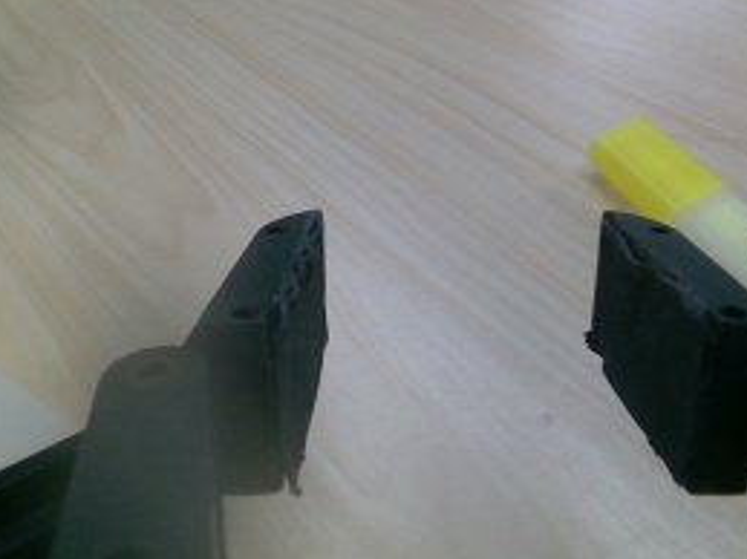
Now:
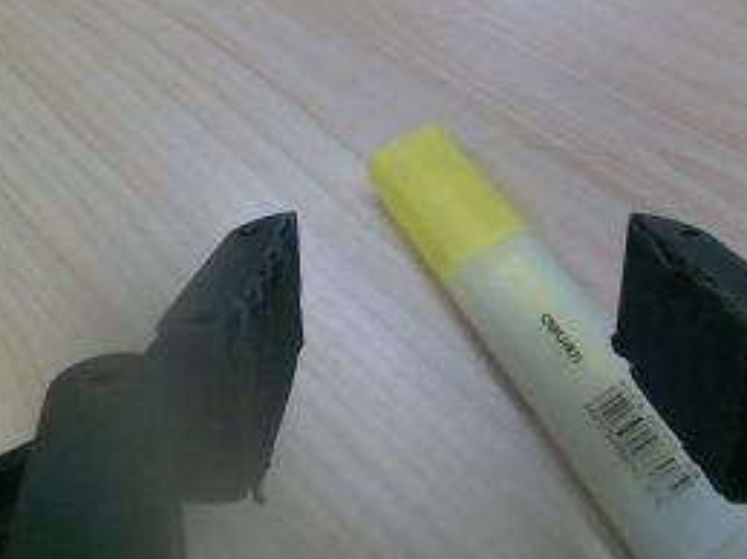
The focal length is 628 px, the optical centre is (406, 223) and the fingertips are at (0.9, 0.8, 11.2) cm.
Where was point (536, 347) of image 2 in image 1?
out of view
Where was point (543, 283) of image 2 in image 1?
out of view
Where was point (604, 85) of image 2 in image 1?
out of view
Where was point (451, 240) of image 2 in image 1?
[669, 195]
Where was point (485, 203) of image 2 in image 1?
[692, 168]
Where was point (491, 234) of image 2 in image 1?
[701, 190]
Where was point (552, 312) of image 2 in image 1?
out of view
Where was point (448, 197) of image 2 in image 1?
[662, 164]
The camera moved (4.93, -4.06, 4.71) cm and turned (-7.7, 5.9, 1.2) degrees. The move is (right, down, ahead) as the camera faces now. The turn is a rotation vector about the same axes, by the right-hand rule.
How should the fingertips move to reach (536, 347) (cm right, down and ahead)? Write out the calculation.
Same point in image 1: out of view, so can't triangulate
Depth ≈ 13.5 cm
Right of the camera = (x − centre x) × depth ÷ focal length = (536 − 406) × 13.5 ÷ 628 = 2.8 cm
Down from the camera = (y − centre y) × depth ÷ focal length = (347 − 223) × 13.5 ÷ 628 = 2.7 cm
Offset = (right, down, depth) − fingertips = (2.8, 2.7, 13.5) − (0.9, 0.8, 11.2) = (1.9, 1.9, 2.3) cm
Between the fingers? no
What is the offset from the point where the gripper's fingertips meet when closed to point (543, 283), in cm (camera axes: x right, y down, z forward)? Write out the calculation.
Same point in image 1: out of view, so can't triangulate
Depth ≈ 14.0 cm
Right of the camera = (x − centre x) × depth ÷ focal length = (543 − 406) × 14.0 ÷ 628 = 3.1 cm
Down from the camera = (y − centre y) × depth ÷ focal length = (283 − 223) × 14.0 ÷ 628 = 1.3 cm
Offset = (right, down, depth) − fingertips = (3.1, 1.3, 14.0) − (0.9, 0.8, 11.2) = (2.2, 0.5, 2.8) cm
Between the fingers? no
